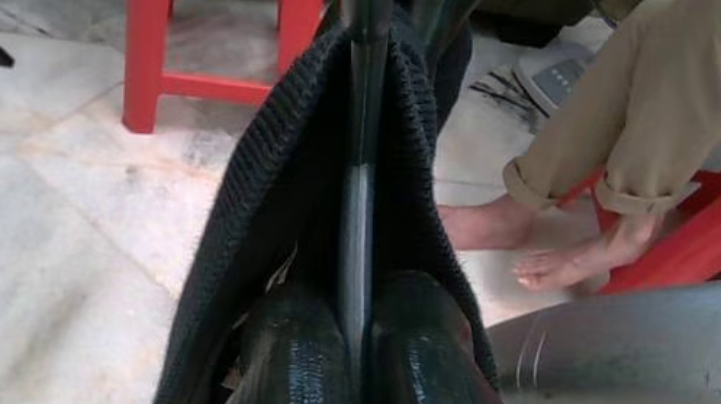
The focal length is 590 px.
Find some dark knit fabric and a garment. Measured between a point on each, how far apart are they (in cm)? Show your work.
Dark knit fabric: at (279, 199), depth ≈ 8.6 cm
Garment: at (666, 87), depth ≈ 75.3 cm
Gap in the image plane ≈ 52.3 cm
Depth gap = 75.3 − 8.6 = 66.7 cm
Distance = √(gap in the image plane² + depth gap²) = √(52.3² + 66.7²) = 84.8 cm
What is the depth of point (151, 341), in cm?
87.8
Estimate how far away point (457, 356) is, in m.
0.066
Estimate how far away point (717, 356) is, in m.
0.264
